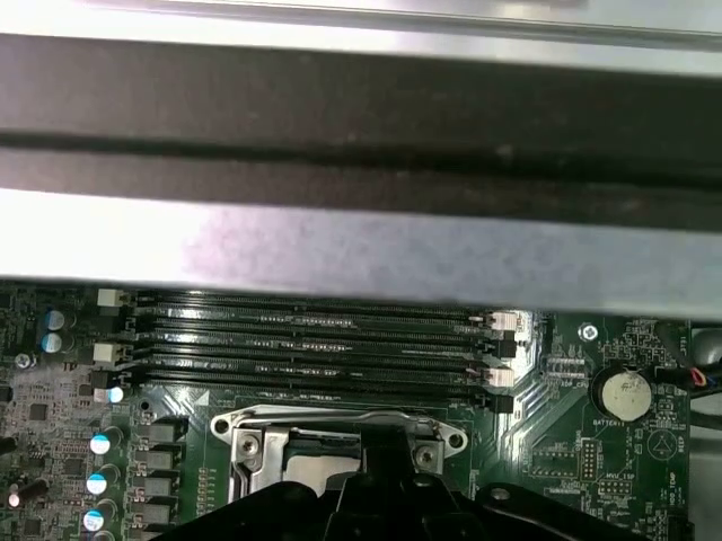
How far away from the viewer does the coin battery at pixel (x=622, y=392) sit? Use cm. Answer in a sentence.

It's 17.5 cm away.

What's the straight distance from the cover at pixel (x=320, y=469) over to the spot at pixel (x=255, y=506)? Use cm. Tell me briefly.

Around 7.8 cm.

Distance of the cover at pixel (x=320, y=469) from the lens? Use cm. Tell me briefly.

Maybe 17.0 cm.

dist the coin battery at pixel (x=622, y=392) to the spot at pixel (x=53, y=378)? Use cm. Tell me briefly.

Approximately 22.8 cm.

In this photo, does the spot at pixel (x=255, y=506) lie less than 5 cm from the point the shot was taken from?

no

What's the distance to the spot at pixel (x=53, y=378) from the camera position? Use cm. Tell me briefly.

Estimated at 18.0 cm.

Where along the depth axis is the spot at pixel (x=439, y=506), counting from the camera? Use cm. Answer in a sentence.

Its depth is about 10.0 cm.

